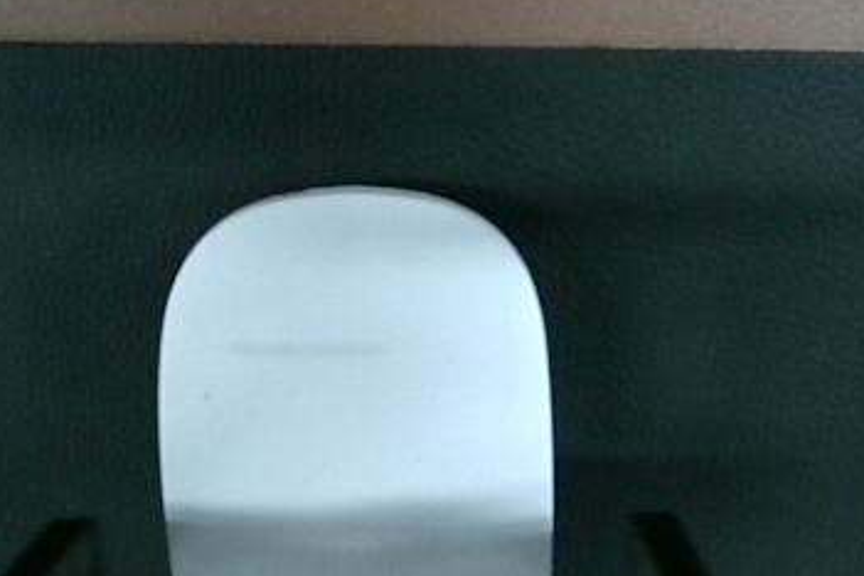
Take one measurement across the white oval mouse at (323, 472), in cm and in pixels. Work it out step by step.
Real size ≈ 6.2 cm
Endpoints: (161, 472), (552, 472)
Size in the image = 552 - 161 = 391 px
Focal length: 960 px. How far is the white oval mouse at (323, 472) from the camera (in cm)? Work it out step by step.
Distance from the camera = focal length * real size / size in the image = 960 * 6.2 / 391 = 15.2 cm
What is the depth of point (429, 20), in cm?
13.7
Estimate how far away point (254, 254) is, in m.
0.14
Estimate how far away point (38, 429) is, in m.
0.16
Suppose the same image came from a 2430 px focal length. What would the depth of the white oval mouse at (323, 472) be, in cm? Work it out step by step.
Distance from the camera = focal length * real size / size in the image = 2430 * 6.2 / 391 = 38.5 cm
